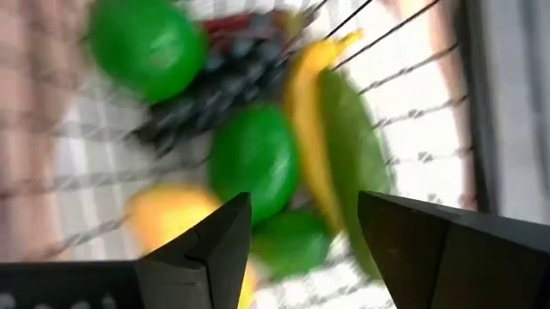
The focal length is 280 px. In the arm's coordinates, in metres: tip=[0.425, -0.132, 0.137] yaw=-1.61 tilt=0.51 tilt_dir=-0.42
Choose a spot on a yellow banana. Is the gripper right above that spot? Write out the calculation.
Yellow banana: at (306, 129)
Spot straight below the gripper: (275, 196)
Gap right in the image ≈ 0.020 m
Gap up in the image ≈ 0.044 m
Image right, in the arm's axes = (cos(yaw), sin(yaw)) = (cos(-1.61), sin(-1.61)) = (-0.039, -0.999)
Image up, in the arm's axes = (-sin(yaw), cos(yaw)) = (0.999, -0.039)
Move = gap right · image right + gap up · image up = 0.020 · (-0.039, -0.999) + 0.044 · (0.999, -0.039) = (0.043, -0.022) m
Target = tip + move = (0.425, -0.132) + (0.043, -0.022) = (0.468, -0.154) m
Distance to move = √(0.043² + (-0.022)²) = 0.048 m
Lined up (within 0.02 m)? 0.048 ≥ 0.02, so no
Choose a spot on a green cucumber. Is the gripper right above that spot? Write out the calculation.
Green cucumber: at (352, 154)
Spot straight below the gripper: (275, 196)
Gap right in the image ≈ 0.047 m
Gap up in the image ≈ 0.027 m
Image right, in the arm's axes = (cos(yaw), sin(yaw)) = (cos(-1.61), sin(-1.61)) = (-0.039, -0.999)
Image up, in the arm's axes = (-sin(yaw), cos(yaw)) = (0.999, -0.039)
Move = gap right · image right + gap up · image up = 0.047 · (-0.039, -0.999) + 0.027 · (0.999, -0.039) = (0.025, -0.048) m
Target = tip + move = (0.425, -0.132) + (0.025, -0.048) = (0.450, -0.180) m
Distance to move = √(0.025² + (-0.048)²) = 0.054 m
Lined up (within 0.02 m)? 0.054 ≥ 0.02, so no
